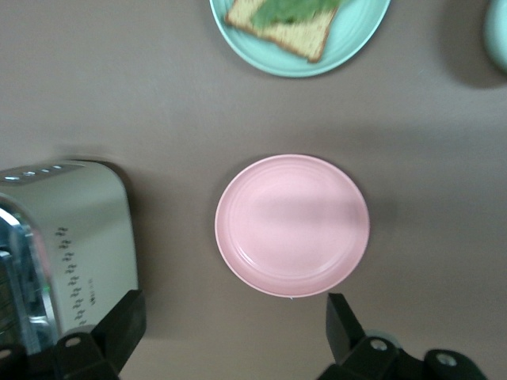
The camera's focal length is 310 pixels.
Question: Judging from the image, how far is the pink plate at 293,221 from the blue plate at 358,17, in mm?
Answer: approx 256 millimeters

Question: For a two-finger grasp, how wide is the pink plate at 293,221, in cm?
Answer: Probably around 20.2 centimeters.

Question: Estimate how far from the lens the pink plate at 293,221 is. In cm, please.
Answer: Somewhere near 41.8 centimeters.

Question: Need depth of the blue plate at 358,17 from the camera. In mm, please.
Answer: 343 millimeters from the camera.

